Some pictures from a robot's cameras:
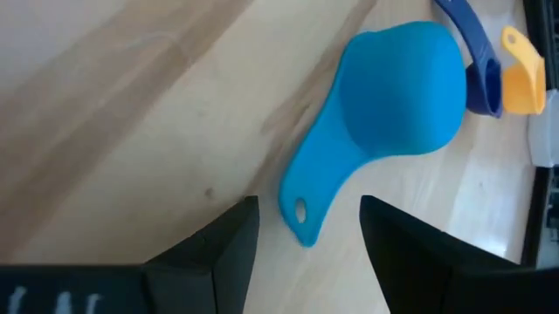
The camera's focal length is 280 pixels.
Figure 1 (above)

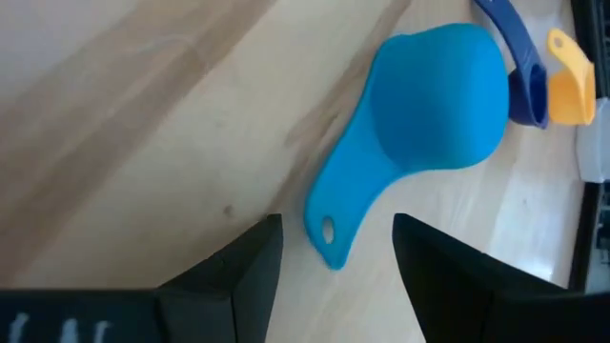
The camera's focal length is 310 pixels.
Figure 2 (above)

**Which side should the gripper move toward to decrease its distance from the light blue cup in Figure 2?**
right

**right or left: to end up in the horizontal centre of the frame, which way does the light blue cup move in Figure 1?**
left

